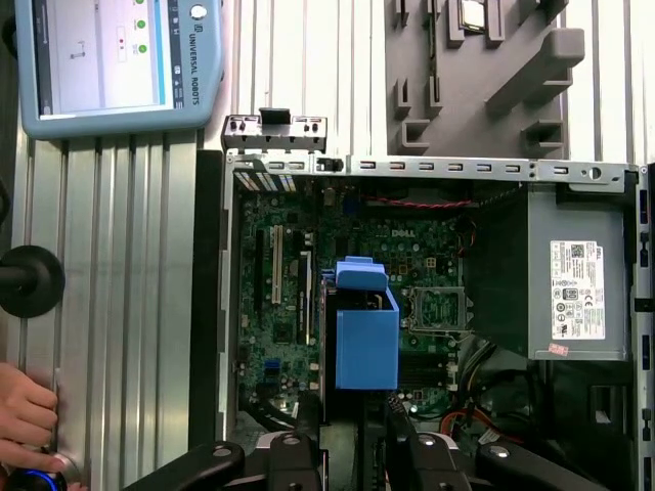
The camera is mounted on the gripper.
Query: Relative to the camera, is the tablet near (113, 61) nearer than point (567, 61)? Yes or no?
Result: No.
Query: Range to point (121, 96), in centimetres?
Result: 45.1 cm.
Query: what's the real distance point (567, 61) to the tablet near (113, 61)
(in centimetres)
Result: 46.6 cm.
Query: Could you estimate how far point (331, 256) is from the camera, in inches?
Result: 17.9 in.
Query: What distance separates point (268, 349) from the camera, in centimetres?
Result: 44.9 cm.
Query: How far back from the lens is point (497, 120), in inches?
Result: 18.7 in.
